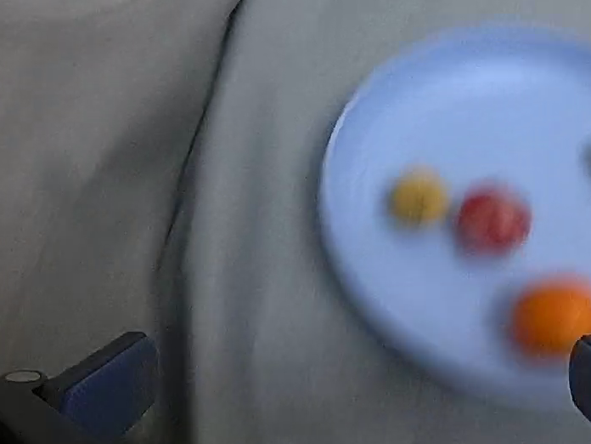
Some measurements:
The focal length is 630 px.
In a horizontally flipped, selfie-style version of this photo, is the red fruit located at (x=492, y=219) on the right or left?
left
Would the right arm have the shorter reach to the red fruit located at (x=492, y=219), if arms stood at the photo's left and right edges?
yes
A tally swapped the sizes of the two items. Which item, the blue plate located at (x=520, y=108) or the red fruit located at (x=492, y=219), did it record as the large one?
the red fruit
